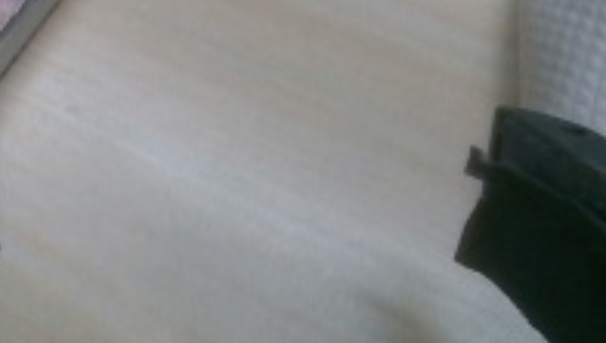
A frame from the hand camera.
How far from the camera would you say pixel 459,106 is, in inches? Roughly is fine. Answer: ~6 in.
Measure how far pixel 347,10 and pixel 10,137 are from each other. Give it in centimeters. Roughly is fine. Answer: ~8 cm.
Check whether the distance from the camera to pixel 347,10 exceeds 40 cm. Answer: No.
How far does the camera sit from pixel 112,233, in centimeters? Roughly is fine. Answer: ~13 cm.
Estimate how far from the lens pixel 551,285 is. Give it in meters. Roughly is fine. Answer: ~0.09 m.
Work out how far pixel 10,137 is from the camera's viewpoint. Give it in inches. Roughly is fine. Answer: ~5 in.
